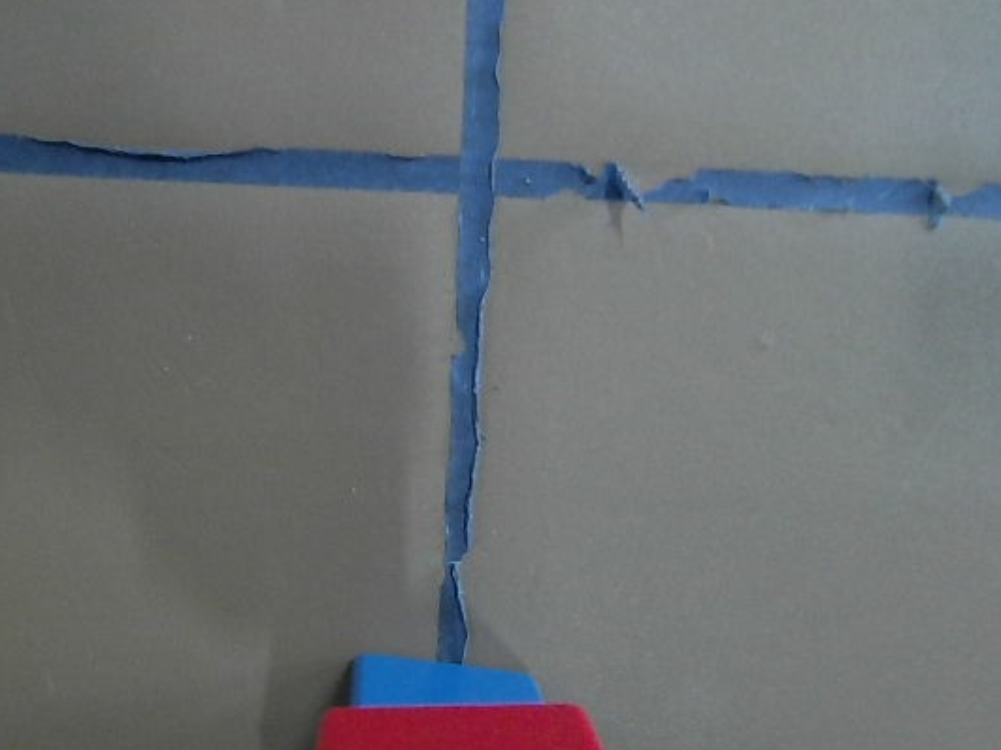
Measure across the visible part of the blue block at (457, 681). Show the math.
Real span ≈ 5.1 cm
Edges: (349, 681), (534, 681)
Span in pixels = 534 − 349 = 185 px
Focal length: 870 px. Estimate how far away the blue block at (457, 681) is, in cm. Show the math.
Distance = focal length × real span ÷ span in pixels = 870 × 5.1 ÷ 185 = 24.0 cm
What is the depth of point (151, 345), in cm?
23.3
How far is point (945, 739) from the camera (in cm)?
25.2
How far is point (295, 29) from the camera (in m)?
0.226
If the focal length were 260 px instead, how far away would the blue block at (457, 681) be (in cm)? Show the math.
Distance = focal length × real span ÷ span in pixels = 260 × 5.1 ÷ 185 = 7.2 cm
